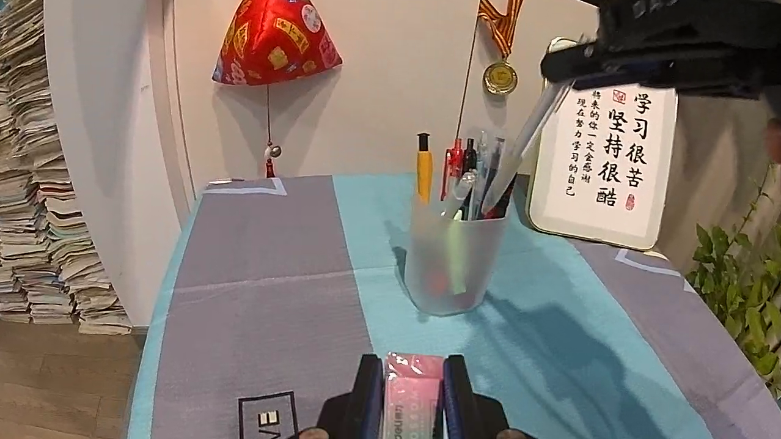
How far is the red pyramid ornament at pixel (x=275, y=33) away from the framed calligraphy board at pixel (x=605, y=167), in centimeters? 44.1 cm.
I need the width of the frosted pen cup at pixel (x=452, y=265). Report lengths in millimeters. 68 mm.
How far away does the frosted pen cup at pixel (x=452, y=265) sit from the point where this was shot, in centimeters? 27.5 cm.
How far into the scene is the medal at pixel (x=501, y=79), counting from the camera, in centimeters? 61.5 cm.
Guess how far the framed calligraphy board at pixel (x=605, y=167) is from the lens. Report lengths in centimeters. 40.2 cm.
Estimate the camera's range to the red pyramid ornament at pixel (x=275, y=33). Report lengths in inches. 14.8 in.
